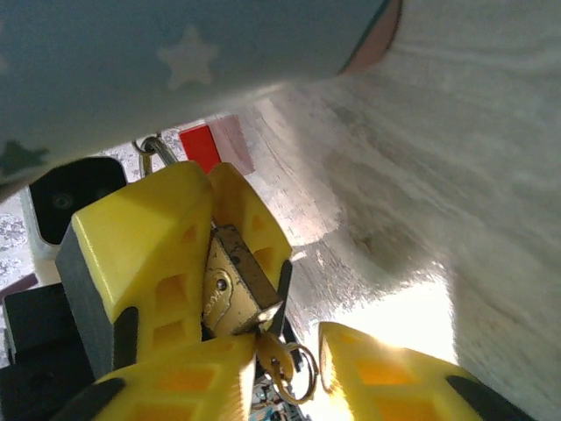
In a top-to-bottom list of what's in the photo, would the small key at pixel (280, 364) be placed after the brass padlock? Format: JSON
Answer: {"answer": "yes"}
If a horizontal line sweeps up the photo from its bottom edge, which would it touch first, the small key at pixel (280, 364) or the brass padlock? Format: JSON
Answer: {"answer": "the small key"}
